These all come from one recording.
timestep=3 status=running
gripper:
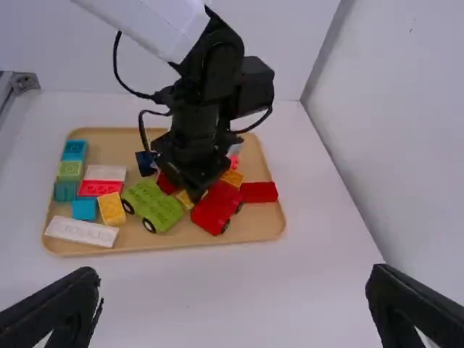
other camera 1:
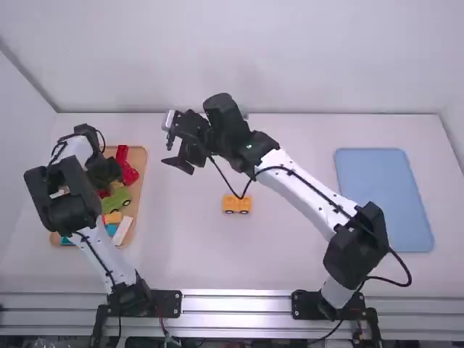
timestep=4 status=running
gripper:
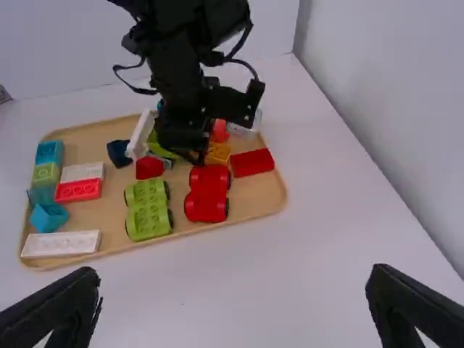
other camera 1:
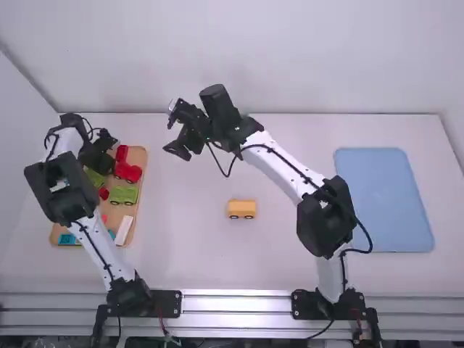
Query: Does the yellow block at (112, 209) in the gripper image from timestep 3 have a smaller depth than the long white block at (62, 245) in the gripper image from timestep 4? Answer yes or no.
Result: No
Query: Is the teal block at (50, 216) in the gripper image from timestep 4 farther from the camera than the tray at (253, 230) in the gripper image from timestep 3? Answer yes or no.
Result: No
